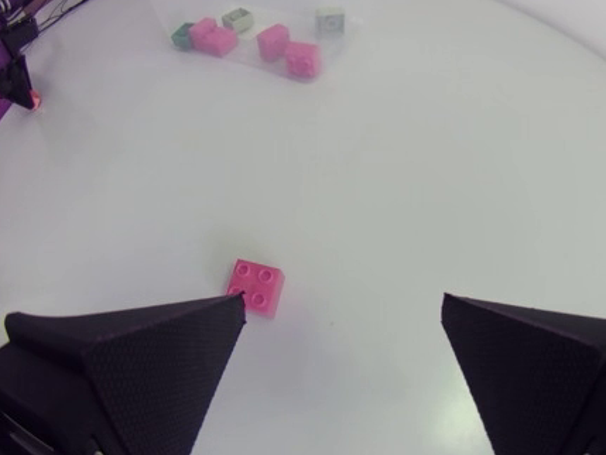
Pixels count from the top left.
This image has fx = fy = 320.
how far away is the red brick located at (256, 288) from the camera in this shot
~20.4 centimetres
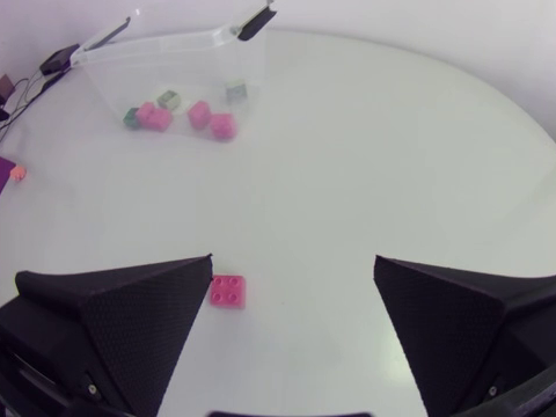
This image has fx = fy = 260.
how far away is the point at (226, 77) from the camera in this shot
~26.4 centimetres
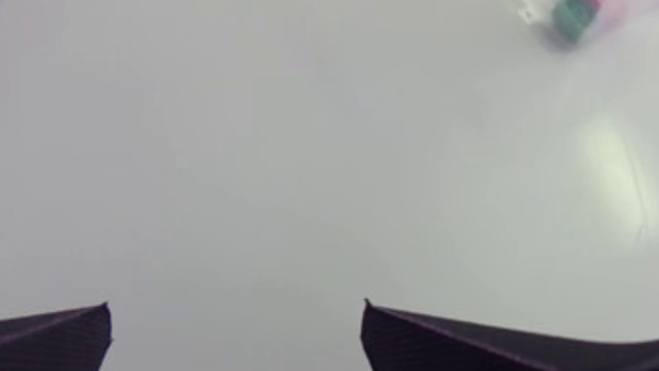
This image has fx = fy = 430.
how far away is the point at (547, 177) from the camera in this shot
~27.2 centimetres
